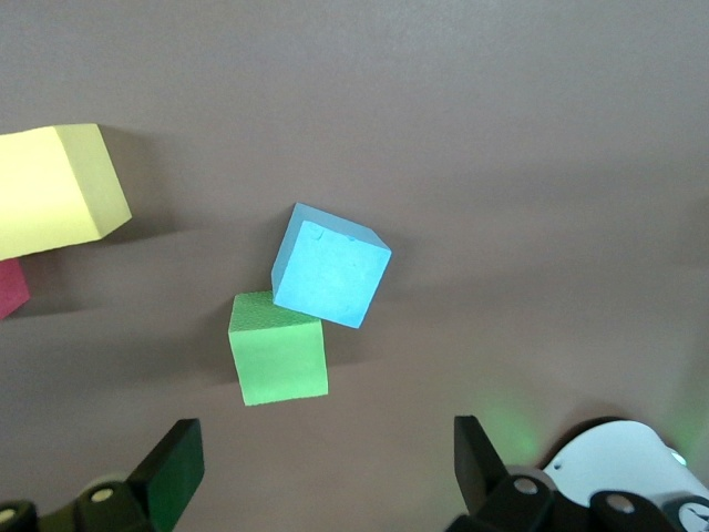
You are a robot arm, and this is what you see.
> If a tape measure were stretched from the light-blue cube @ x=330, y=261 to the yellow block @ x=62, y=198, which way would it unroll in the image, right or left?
left
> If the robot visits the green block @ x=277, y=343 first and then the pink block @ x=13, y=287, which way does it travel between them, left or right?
left
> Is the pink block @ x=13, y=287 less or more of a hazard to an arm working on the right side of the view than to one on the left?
less
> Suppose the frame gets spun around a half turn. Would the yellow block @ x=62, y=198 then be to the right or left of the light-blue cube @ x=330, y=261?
right
